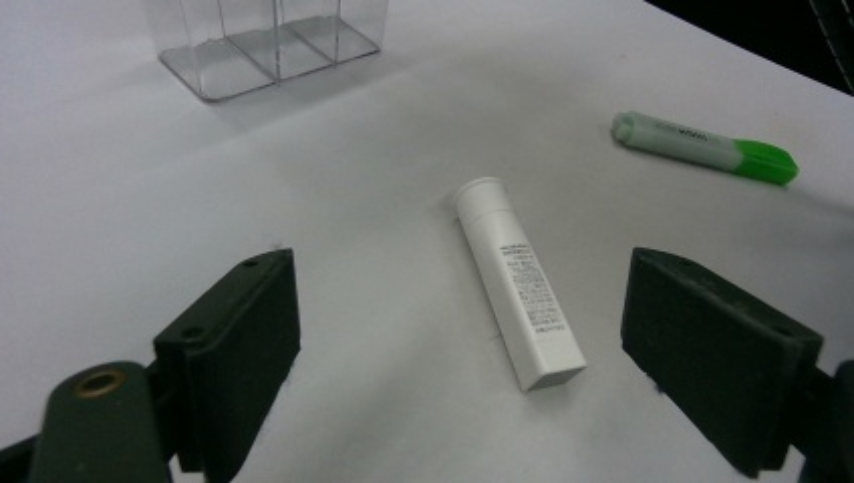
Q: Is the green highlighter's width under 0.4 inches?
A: No
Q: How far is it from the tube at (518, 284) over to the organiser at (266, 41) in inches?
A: 7.1 inches
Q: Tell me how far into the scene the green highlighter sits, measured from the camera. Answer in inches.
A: 10.9 inches
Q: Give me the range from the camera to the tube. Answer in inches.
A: 6.5 inches
